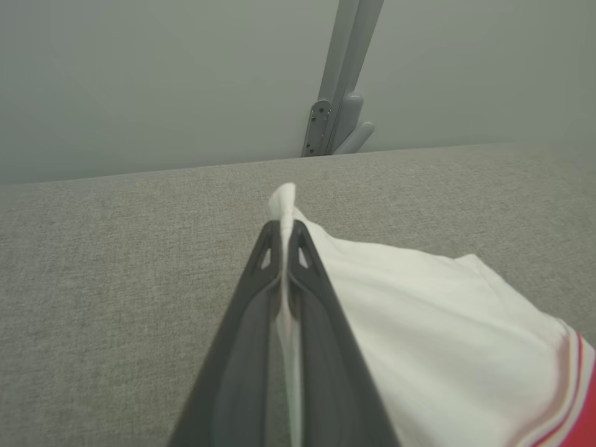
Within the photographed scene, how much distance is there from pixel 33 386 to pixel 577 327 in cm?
25.4

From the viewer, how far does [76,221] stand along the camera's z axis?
0.157 metres

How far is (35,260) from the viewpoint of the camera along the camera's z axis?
0.139 m

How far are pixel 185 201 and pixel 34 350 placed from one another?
0.101 meters

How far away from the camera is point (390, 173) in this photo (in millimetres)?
224

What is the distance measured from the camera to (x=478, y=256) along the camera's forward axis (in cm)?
18.1

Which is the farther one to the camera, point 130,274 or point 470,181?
point 470,181

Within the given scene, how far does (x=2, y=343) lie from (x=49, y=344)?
20 mm

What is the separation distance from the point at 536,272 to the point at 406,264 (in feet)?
0.260

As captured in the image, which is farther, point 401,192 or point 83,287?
point 401,192

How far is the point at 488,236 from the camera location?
0.627 feet

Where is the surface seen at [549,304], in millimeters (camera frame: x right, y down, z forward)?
(134, 43, 169)

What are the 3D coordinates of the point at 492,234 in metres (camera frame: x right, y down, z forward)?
(0.118, 0.007, 0.193)

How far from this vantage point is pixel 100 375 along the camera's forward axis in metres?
0.116

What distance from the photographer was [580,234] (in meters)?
0.204

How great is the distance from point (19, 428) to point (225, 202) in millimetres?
134

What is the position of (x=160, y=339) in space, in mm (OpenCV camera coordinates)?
(-59, 50, 127)

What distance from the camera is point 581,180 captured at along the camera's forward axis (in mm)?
245

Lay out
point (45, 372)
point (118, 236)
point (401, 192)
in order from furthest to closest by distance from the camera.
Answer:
point (401, 192), point (118, 236), point (45, 372)

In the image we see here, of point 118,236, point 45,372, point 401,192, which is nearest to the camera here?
point 45,372

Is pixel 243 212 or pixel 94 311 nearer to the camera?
pixel 94 311

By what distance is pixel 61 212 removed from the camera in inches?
6.30
